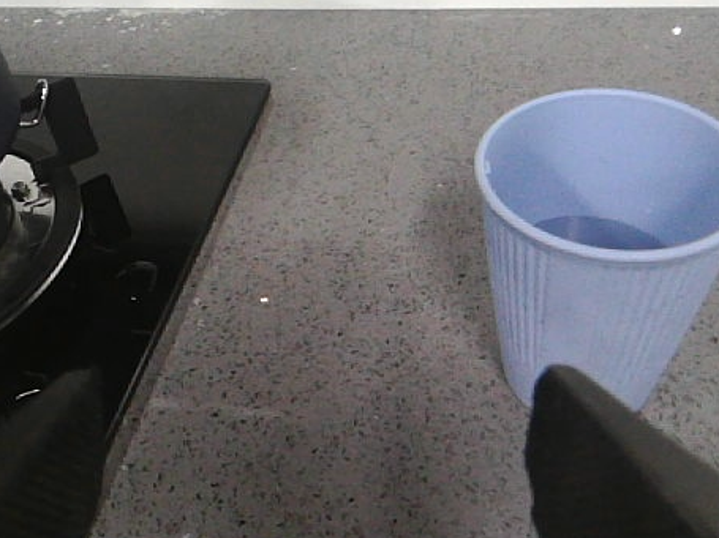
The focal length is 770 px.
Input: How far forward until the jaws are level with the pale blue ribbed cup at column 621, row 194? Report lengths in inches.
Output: Approximately 6.5 inches.
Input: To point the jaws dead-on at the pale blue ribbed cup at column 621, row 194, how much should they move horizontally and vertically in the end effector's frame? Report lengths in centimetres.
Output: Go 10.8 centimetres right and 2.1 centimetres down.
